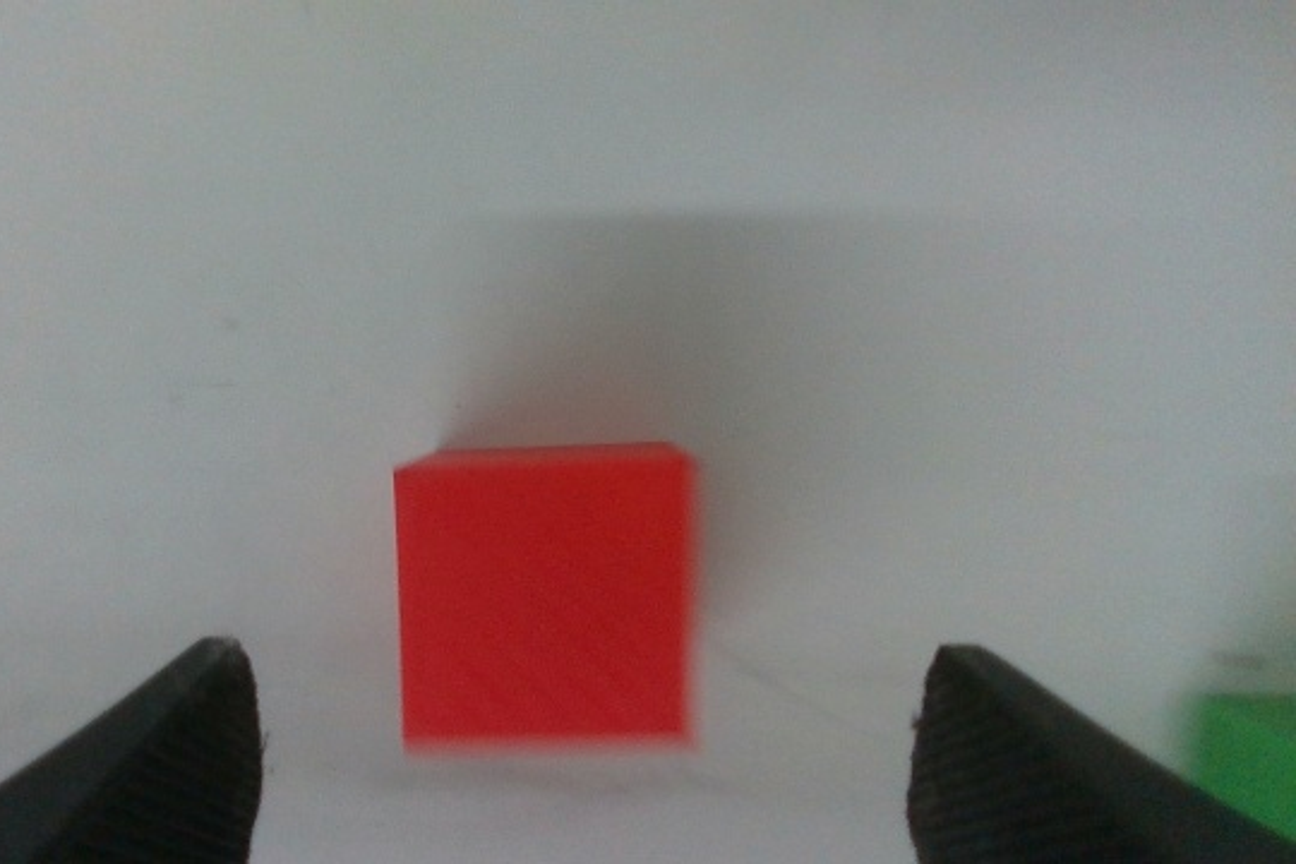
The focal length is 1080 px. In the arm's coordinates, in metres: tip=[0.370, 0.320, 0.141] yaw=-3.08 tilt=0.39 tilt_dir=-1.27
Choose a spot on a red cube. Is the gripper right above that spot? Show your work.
Red cube: at (546, 529)
Spot straight below the gripper: (604, 629)
Error right in the image ~ -0.010 m
Error up in the image ~ 0.017 m
Image right, in the arm's axes = (cos(yaw), sin(yaw)) = (cos(-3.08), sin(-3.08)) = (-0.998, -0.062)
Image up, in the arm's axes = (-sin(yaw), cos(yaw)) = (0.062, -0.998)
Move = error right * image right + error up * image up = -0.010 * (-0.998, -0.062) + 0.017 * (0.062, -0.998) = (0.011, -0.016) m
New position = tip + move = (0.370, 0.320) + (0.011, -0.016) = (0.381, 0.304) m
Length of the move = sqrt(0.011**2 + (-0.016)**2) = 0.019 m
Lined up (within 0.02 m)? 0.019 < 0.02, so yes
